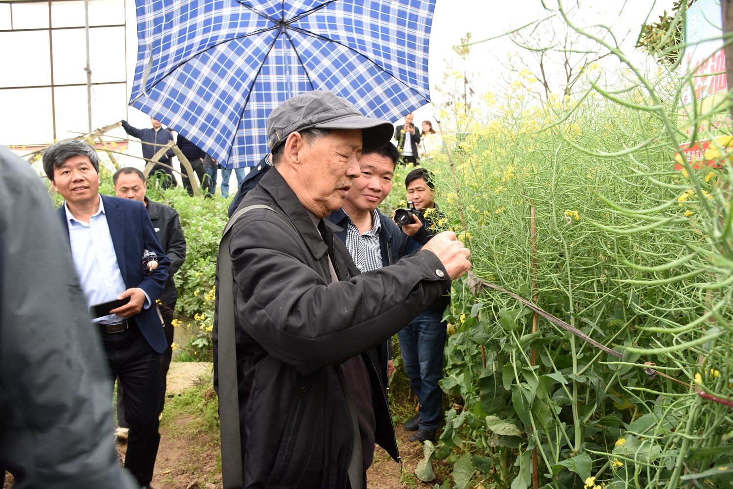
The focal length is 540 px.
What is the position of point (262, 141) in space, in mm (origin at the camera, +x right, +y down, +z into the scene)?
(-671, -664, 3514)

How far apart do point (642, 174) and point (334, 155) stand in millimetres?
999

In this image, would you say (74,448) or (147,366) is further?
(147,366)

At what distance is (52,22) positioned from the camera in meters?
10.4

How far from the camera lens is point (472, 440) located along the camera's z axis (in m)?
3.14

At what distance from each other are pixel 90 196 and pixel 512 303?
7.21 feet

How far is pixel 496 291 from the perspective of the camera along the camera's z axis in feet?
6.65

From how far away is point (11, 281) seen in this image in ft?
2.20

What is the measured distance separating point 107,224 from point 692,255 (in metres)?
2.89

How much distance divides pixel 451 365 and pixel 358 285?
184cm

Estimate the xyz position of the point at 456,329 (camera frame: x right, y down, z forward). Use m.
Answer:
(0.52, 0.50, 3.17)

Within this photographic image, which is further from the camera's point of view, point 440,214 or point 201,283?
point 201,283

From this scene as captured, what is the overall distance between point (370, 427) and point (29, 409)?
1.24m

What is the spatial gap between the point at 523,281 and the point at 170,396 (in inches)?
145

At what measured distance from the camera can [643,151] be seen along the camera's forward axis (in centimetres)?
165

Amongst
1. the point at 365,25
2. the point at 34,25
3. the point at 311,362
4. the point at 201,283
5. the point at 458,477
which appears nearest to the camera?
the point at 311,362

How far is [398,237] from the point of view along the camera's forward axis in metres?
3.34

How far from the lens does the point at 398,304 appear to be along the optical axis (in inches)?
53.1

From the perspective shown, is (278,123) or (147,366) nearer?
(278,123)

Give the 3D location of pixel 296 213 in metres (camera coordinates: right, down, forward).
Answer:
(-0.21, -0.09, 1.62)

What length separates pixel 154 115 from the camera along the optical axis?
128 inches

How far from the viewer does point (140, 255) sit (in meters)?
3.05

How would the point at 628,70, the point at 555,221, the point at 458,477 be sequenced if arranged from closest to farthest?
the point at 555,221 → the point at 628,70 → the point at 458,477
